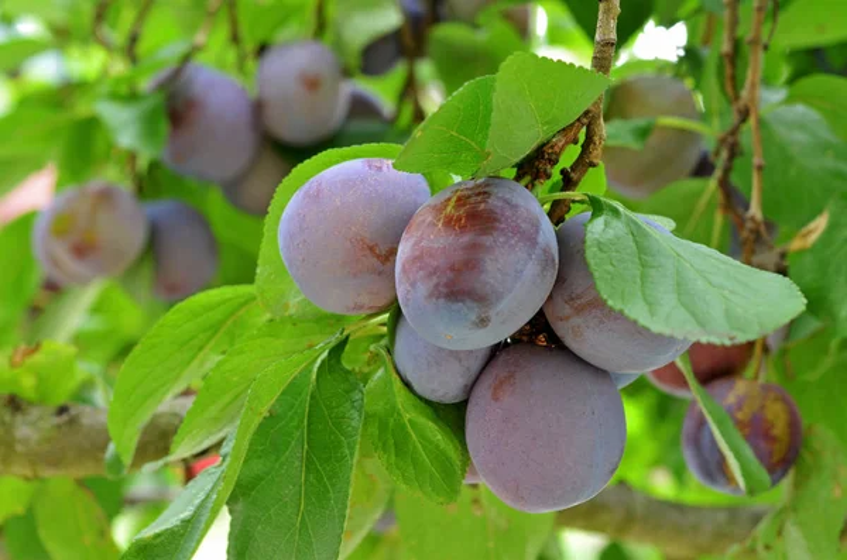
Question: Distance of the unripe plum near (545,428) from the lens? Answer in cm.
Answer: Roughly 40.6 cm from the viewpoint.

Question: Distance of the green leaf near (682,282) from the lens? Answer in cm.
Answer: Roughly 37.9 cm from the viewpoint.

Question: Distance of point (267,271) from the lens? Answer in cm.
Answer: Roughly 46.2 cm from the viewpoint.

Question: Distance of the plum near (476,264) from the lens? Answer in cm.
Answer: Roughly 37.8 cm from the viewpoint.

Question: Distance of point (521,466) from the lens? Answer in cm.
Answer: Roughly 40.7 cm from the viewpoint.

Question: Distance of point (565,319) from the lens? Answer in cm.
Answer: Roughly 39.9 cm from the viewpoint.

